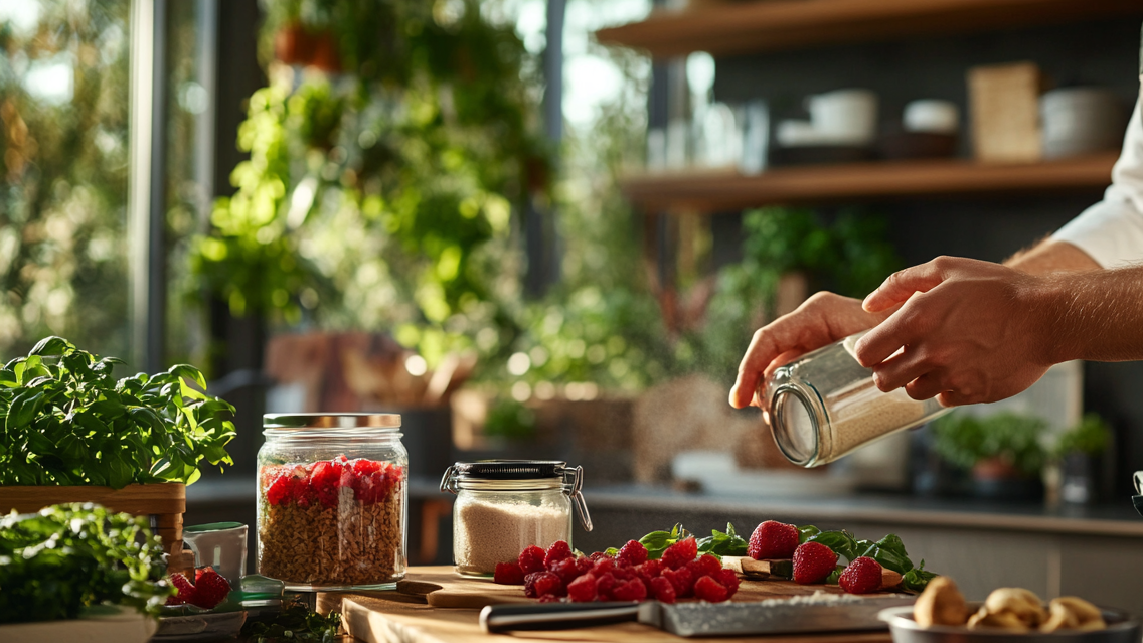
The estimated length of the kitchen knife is 0.30 m.
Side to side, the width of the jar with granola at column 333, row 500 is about 0.13 m.
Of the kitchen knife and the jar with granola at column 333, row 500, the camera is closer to the kitchen knife.
